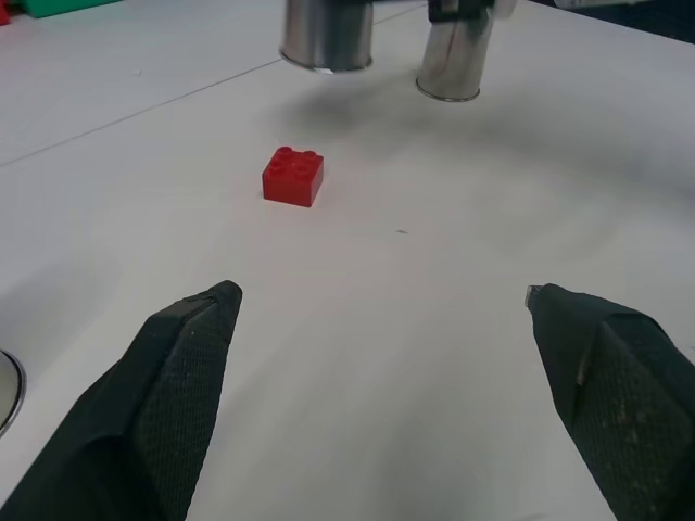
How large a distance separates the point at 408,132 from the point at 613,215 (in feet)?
0.52

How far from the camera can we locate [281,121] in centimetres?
33.3

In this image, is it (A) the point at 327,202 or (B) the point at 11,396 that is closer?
(B) the point at 11,396

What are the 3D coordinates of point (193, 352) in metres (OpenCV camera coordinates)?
(-0.027, 0.016, 0.075)

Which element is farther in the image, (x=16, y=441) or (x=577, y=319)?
(x=16, y=441)

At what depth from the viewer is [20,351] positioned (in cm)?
19.2

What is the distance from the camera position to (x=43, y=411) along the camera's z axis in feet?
0.57

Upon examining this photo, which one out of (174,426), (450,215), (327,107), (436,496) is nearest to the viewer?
(174,426)

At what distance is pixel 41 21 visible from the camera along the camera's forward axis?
44.5 centimetres

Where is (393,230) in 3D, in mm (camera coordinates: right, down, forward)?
(28, -19, 261)

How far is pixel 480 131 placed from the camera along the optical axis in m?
0.35

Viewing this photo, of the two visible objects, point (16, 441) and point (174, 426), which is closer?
point (174, 426)

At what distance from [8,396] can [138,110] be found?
237 millimetres

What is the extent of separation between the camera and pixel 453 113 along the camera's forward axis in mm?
364

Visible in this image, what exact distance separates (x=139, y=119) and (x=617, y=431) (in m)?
0.35

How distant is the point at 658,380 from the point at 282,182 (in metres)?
0.23

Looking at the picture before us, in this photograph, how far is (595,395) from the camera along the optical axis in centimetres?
7.4

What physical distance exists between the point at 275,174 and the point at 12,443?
181mm

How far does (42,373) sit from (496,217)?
0.26 m

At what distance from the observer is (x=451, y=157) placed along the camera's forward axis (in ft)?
1.04

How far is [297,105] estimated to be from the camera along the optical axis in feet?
1.15

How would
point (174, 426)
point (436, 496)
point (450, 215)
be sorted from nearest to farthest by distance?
point (174, 426) → point (436, 496) → point (450, 215)

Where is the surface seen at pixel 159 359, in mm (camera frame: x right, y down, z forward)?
(-29, 15, 65)
